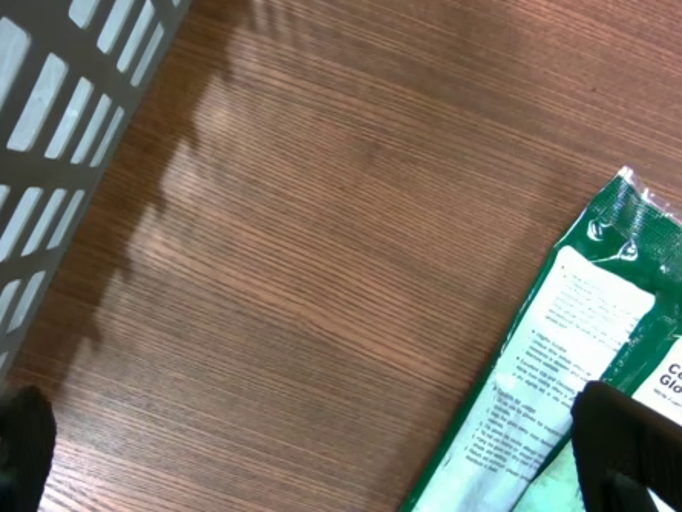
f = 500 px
How far is the fingertip position from the packet at column 652, row 315? (Unit: centimetres) 22.5
